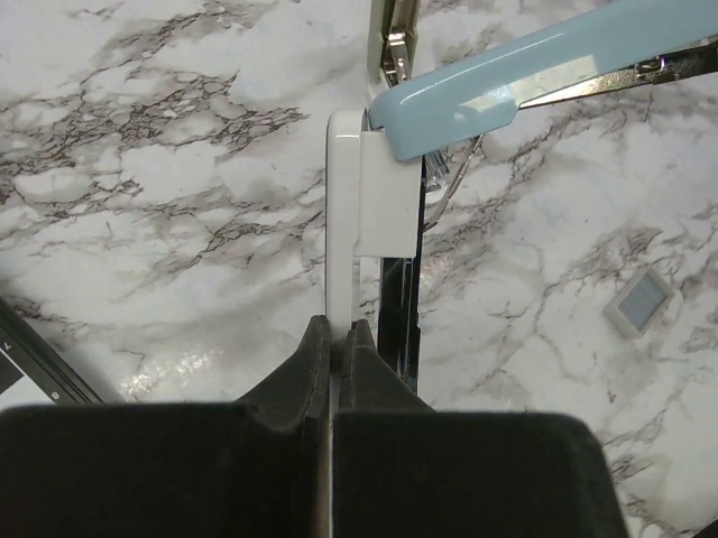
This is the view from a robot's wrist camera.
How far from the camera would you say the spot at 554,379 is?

about 311 millimetres

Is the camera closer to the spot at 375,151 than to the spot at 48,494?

no

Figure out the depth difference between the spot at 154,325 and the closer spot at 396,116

about 139 millimetres

